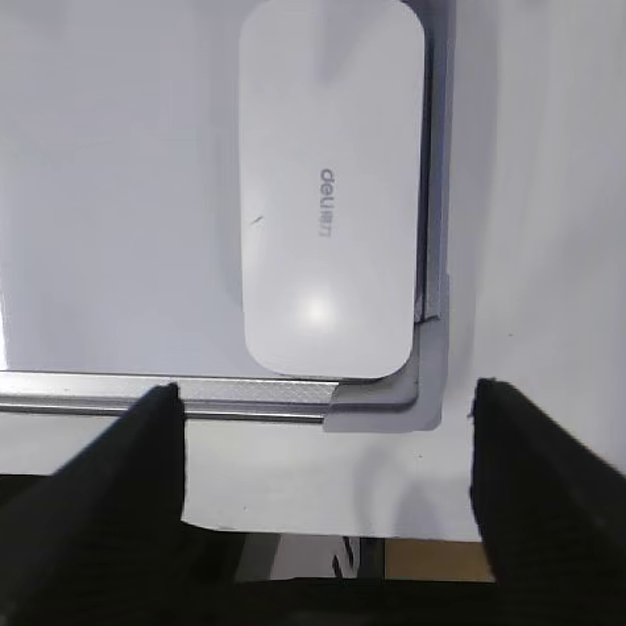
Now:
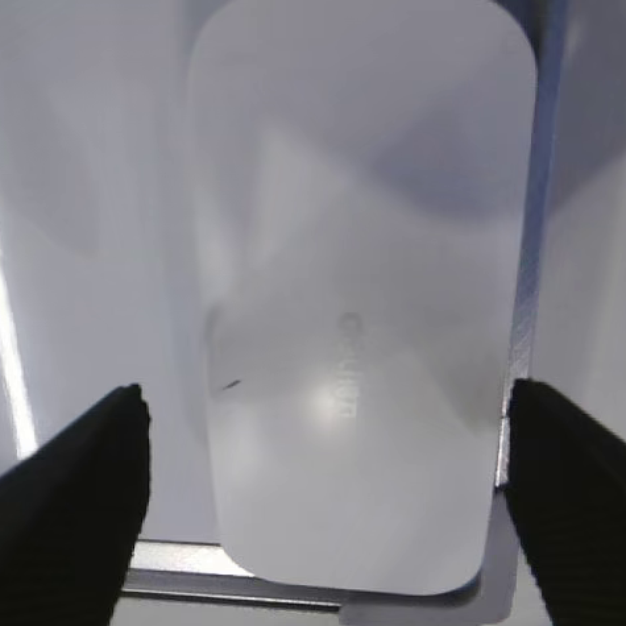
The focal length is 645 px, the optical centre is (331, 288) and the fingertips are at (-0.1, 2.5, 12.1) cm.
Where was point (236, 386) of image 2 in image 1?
[260, 221]
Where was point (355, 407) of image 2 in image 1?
[330, 228]
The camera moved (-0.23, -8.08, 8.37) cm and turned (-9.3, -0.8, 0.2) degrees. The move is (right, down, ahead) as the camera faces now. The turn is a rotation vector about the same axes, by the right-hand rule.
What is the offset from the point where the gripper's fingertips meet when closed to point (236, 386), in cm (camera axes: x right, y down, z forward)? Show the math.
Same point in image 1: (260, 221)
Lens distortion: small
With the camera's turn undone = (260, 221) rotated by (9.3, 0.8, -0.2) degrees = (267, 113)
Shift in y = 113 - 386 = -273 px
Pixels from centre = 113 - 288 = -175 px
Depth = (focal length × move down - pixels from centre × move ahead) / shift = (645 × (-8.08) - (-175) × 8.37) / (-273) = (-5211.6 - (-1464.75)) / (-273) = -3746.85 / (-273) = 13.7 cm
Right of the camera = (x - centre x) × depth / focal length = (236 - 331) × 13.7 / 645 = -2.0 cm
Down from the camera = (y - centre y) × depth / focal length = (386 - 288) × 13.7 / 645 = 2.1 cm
From the fingertips = (right, down, depth) - fingertips = (-2.0, 2.1, 13.7) - (-0.1, 2.5, 12.1) = (-1.9, -0.4, 1.6) cm
Between the fingers? no
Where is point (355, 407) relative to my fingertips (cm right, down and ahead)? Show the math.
Same point in image 1: (330, 228)
Lens distortion: small
With the camera's turn undone = (330, 228) rotated by (9.3, 0.8, -0.2) degrees = (339, 120)
Shift in y = 120 - 407 = -287 px
Pixels from centre = 120 - 288 = -168 px
Depth = (focal length × move down - pixels from centre × move ahead) / shift = (645 × (-8.08) - (-168) × 8.37) / (-287) = (-5211.6 - (-1406.16)) / (-287) = -3805.44 / (-287) = 13.3 cm
Right of the camera = (x - centre x) × depth / focal length = (355 - 331) × 13.3 / 645 = 0.5 cm
Down from the camera = (y - centre y) × depth / focal length = (407 - 288) × 13.3 / 645 = 2.5 cm
From the fingertips = (right, down, depth) - fingertips = (0.5, 2.5, 13.3) - (-0.1, 2.5, 12.1) = (0.6, 0.0, 1.2) cm
Between the fingers? maybe
